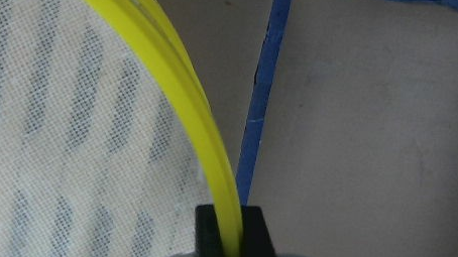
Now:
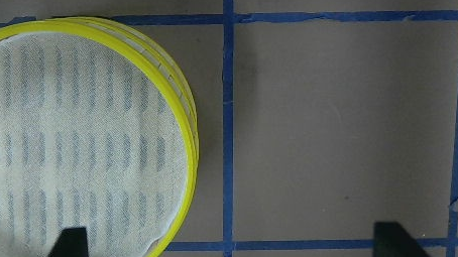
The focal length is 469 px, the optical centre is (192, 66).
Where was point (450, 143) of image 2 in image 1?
out of view
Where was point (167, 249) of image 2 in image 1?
out of view
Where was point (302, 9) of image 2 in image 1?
out of view
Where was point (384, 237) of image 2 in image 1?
on the gripper
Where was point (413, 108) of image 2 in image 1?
out of view
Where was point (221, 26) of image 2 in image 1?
out of view
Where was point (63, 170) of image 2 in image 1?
out of view
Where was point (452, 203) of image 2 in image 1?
out of view
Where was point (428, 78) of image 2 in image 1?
out of view
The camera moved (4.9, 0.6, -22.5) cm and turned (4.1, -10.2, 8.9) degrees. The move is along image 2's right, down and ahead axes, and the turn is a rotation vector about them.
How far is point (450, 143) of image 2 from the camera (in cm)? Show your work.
Same point in image 1: out of view, so can't triangulate
Depth by eye ≈ 47.7 cm
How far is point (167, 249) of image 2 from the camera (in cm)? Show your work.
Same point in image 1: out of view, so can't triangulate
Depth by eye ≈ 49.3 cm
